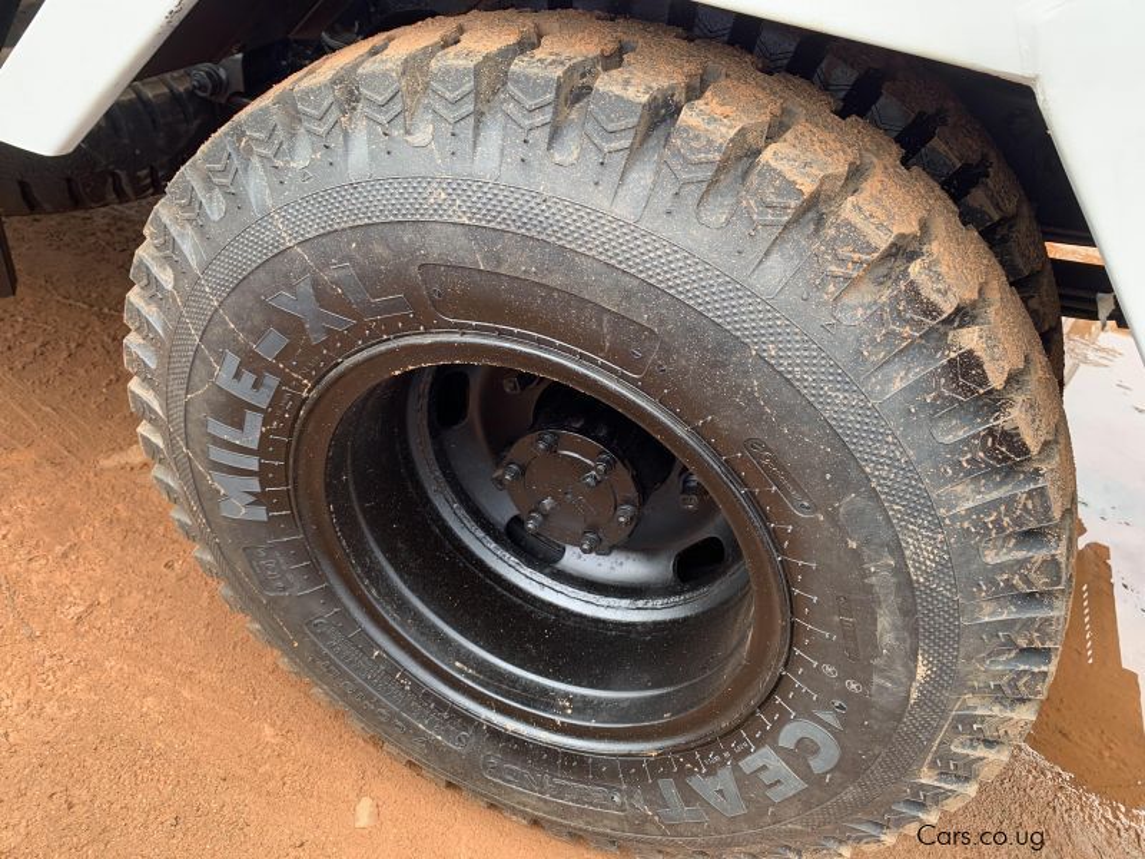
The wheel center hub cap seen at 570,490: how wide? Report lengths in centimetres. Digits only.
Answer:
12
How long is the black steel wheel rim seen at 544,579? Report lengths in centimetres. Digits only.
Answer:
46
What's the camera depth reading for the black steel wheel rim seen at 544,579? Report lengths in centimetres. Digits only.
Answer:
132
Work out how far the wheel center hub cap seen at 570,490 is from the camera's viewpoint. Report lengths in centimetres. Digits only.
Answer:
124
